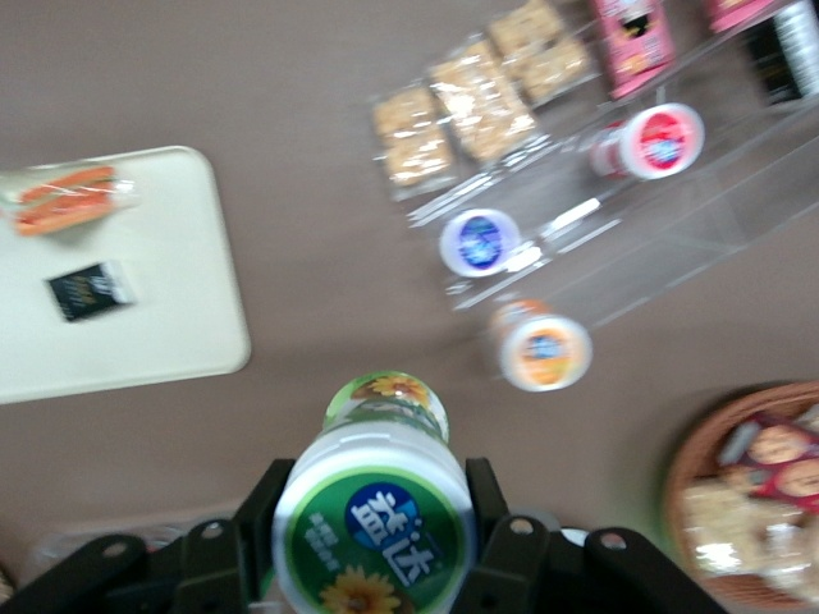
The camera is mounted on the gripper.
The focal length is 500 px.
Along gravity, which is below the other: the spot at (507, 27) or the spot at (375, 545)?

the spot at (507, 27)

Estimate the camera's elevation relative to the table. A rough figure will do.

22 inches

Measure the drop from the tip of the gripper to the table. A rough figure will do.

17 inches

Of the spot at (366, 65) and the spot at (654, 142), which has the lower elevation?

the spot at (366, 65)

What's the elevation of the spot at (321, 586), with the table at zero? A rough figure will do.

18 inches

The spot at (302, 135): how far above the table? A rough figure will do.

0 inches

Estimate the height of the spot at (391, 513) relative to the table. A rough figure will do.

18 inches

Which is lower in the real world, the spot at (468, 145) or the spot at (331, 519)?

the spot at (468, 145)

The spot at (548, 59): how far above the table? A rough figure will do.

2 inches

